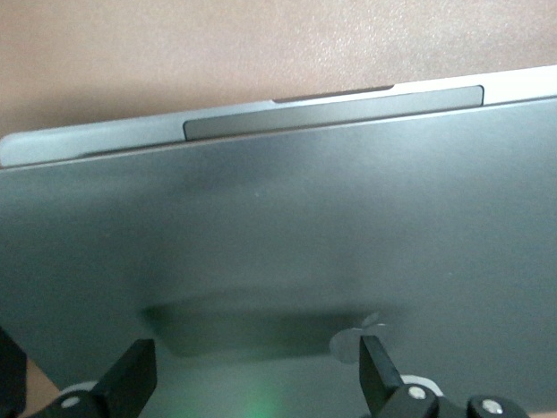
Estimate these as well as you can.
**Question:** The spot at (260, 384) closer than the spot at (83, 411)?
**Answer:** No

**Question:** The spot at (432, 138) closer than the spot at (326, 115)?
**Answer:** Yes

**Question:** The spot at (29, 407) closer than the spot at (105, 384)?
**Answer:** No

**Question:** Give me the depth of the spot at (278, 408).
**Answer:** Around 19.3cm

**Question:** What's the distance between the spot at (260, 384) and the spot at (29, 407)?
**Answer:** Around 16.2cm

